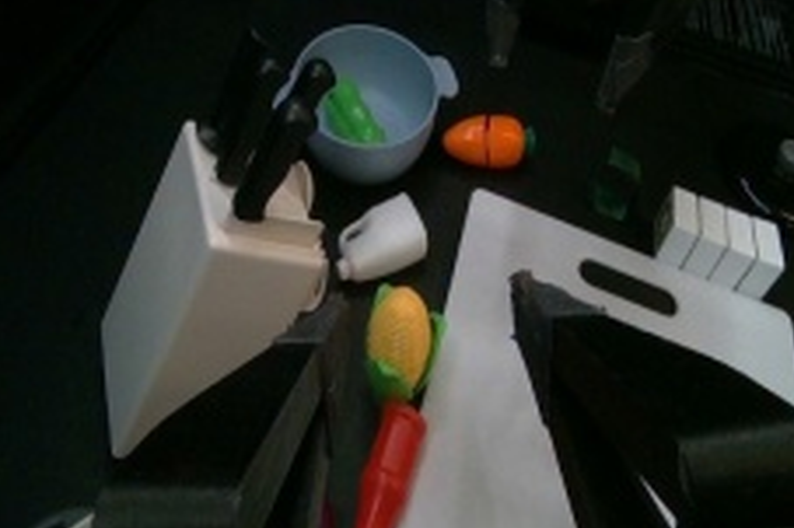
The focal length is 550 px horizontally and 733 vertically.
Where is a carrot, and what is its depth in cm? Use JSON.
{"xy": [487, 134], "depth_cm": 47.7}
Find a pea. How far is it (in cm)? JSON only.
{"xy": [358, 120], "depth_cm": 45.7}
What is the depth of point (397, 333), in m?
0.324
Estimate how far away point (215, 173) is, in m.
0.275
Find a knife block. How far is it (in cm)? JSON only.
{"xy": [211, 267], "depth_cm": 25.6}
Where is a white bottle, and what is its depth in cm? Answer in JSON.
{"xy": [379, 239], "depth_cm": 40.4}
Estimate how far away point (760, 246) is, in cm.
44.5
